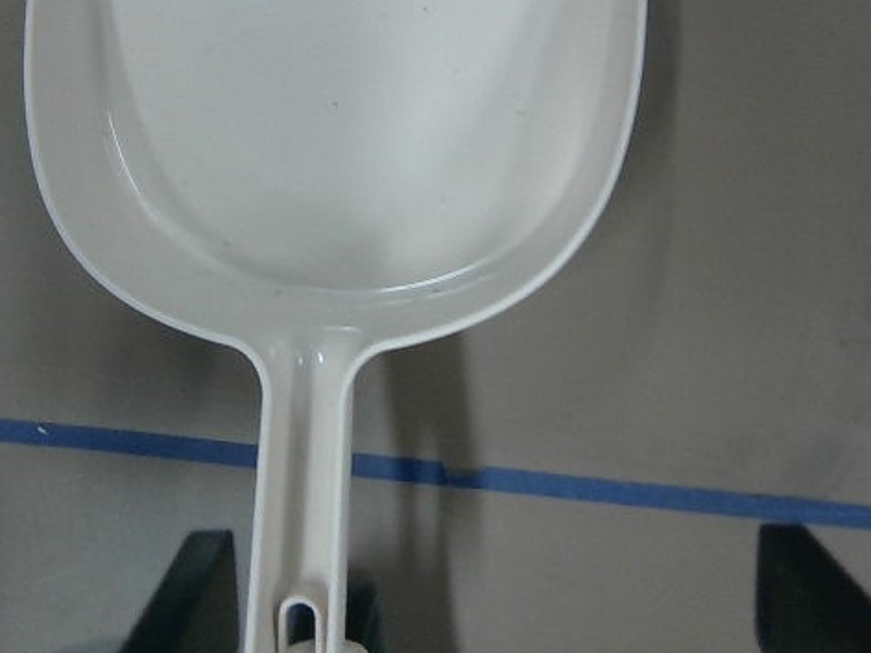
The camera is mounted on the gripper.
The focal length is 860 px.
Lateral offset direction of the handle relative to the TCP: left or right?
A: right B: left

B

Given the gripper's current pointing direction, how far ahead of the fingertips is the handle?
A: 12.2 centimeters B: 8.4 centimeters

A

